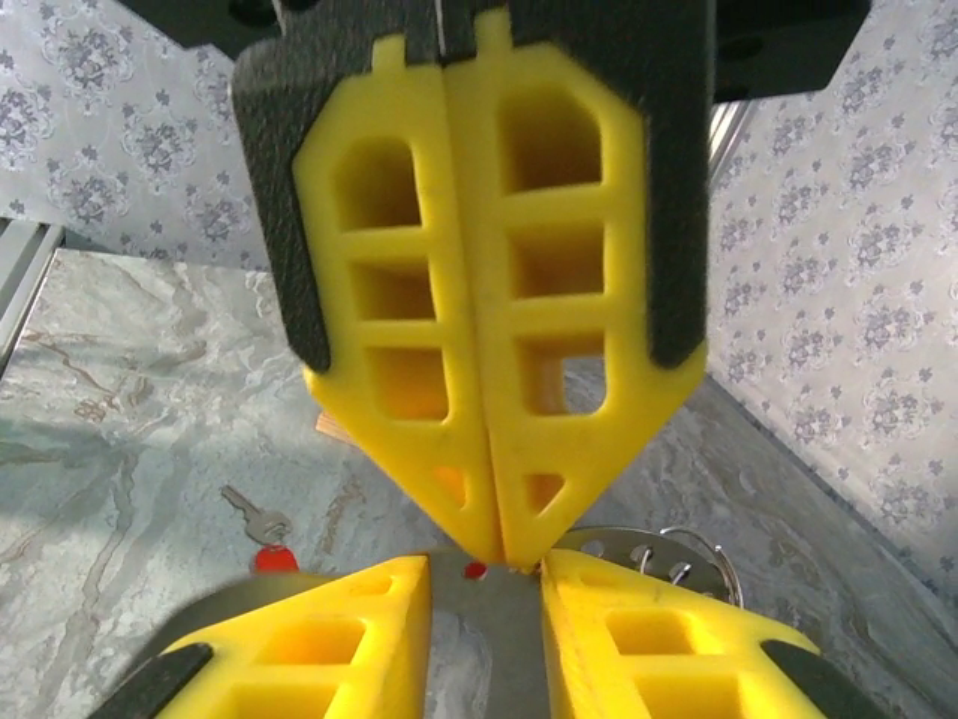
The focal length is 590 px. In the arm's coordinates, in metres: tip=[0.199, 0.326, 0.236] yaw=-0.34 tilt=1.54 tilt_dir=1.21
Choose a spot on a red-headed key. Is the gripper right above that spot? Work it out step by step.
Red-headed key: pixel (258, 528)
Where the gripper would land: (487, 581)
Error right in the picture ≈ -0.072 m
Error up in the picture ≈ 0.197 m
Picture right, in the arm's axes = (cos(yaw), sin(yaw)) = (cos(-0.34), sin(-0.34)) = (0.943, -0.333)
Picture up, in the arm's axes = (-sin(yaw), cos(yaw)) = (0.333, 0.943)
Move = error right × picture right + error up × picture up = -0.072 × (0.943, -0.333) + 0.197 × (0.333, 0.943) = (-0.002, 0.210) m
New position = tip + move = (0.199, 0.326) + (-0.002, 0.210) = (0.197, 0.536) m
Length of the move = √((-0.002)² + 0.210²) = 0.210 m
Lined up (within 0.02 m)? 0.210 ≥ 0.02, so no
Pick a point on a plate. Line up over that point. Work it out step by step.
Plate: pixel (487, 659)
Where the gripper would land: (487, 581)
Error right in the picture ≈ 0.072 m
Error up in the picture ≈ 0.144 m (as if seen from straight overhead; perspective puts the point's pixel below the landing spot)
Picture right, in the arm's axes = (cos(yaw), sin(yaw)) = (cos(-0.34), sin(-0.34)) = (0.943, -0.333)
Picture up, in the arm's axes = (-sin(yaw), cos(yaw)) = (0.333, 0.943)
Move = error right × picture right + error up × picture up = 0.072 × (0.943, -0.333) + 0.144 × (0.333, 0.943) = (0.116, 0.112) m
New position = tip + move = (0.199, 0.326) + (0.116, 0.112) = (0.315, 0.438) m
Length of the move = √(0.116² + 0.112²) = 0.161 m
Lined up before the move (within 0.02 m)? 0.161 ≥ 0.02, so no
